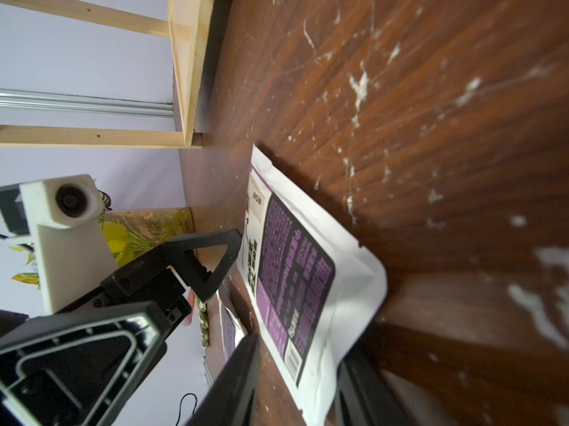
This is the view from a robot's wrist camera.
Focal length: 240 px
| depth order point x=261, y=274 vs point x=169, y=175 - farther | Point x=169, y=175. |
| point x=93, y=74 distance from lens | 628 millimeters. |
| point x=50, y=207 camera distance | 153 millimeters. |
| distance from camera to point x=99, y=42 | 550 millimeters. |
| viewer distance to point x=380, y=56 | 68 millimeters. |
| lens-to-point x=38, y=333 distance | 118 millimeters. |
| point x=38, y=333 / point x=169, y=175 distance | 714 millimeters. |
